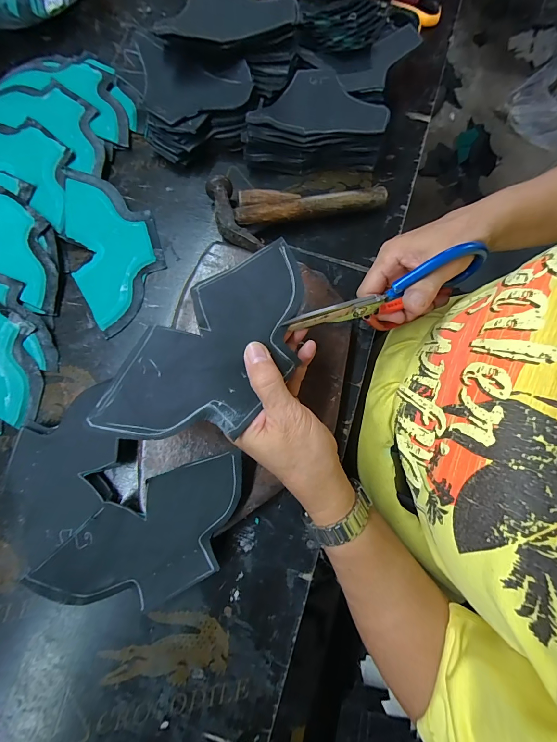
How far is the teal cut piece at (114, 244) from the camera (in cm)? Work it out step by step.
Edge pixels: (79, 172), (110, 337)
True size ≈ 18.5 cm
Size in the image = √((110 - 79)² + (337 - 172)²) = 168 px
Focal length ≈ 320 px
Distance from the camera = focal length · true size / size in the image = 320 · 18.5 / 168 = 35.2 cm
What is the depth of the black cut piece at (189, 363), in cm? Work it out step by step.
Edge pixels: (284, 242), (121, 437)
True size ≈ 18.1 cm
Size in the image = √((284 - 121)² + (437 - 242)²) = 254 px
Distance from the camera = focal length · true size / size in the image = 320 · 18.1 / 254 = 22.8 cm
